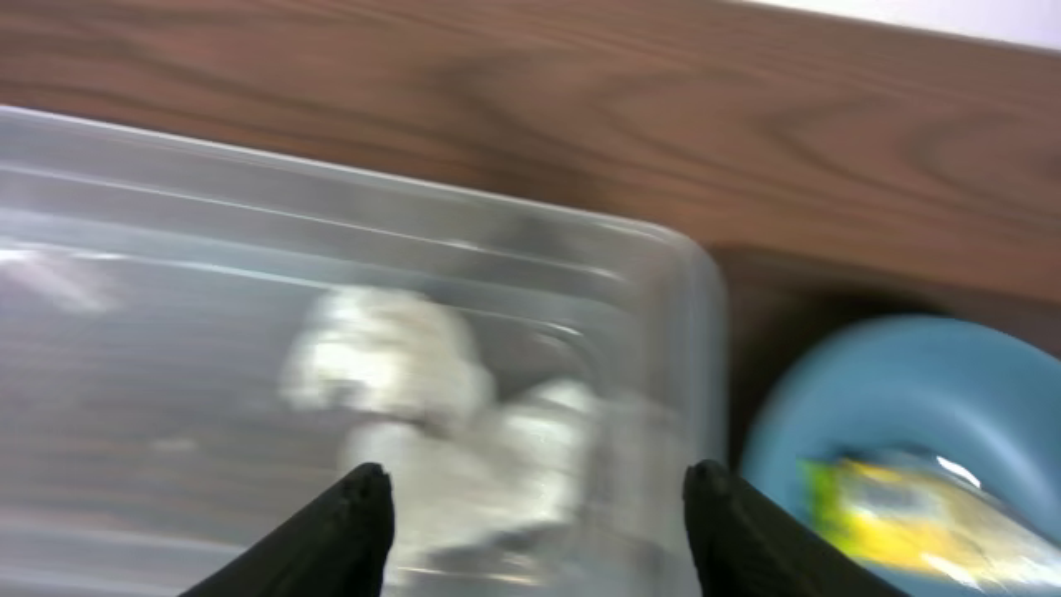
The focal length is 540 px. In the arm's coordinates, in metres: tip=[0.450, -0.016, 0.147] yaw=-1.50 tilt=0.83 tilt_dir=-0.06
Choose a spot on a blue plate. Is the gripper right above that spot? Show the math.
Blue plate: pixel (934, 383)
Going straight down, the gripper lands at: (485, 498)
Error right in the picture ≈ 0.220 m
Error up in the picture ≈ 0.056 m
Picture right, in the arm's axes = (cos(yaw), sin(yaw)) = (cos(-1.50), sin(-1.50)) = (0.071, -0.997)
Picture up, in the arm's axes = (-sin(yaw), cos(yaw)) = (0.997, 0.071)
Move = error right × picture right + error up × picture up = 0.220 × (0.071, -0.997) + 0.056 × (0.997, 0.071) = (0.071, -0.215) m
New position = tip + move = (0.450, -0.016) + (0.071, -0.215) = (0.521, -0.231) m
Length of the move = √(0.071² + (-0.215)²) = 0.226 m
Lined up (within 0.02 m)? 0.226 ≥ 0.02, so no
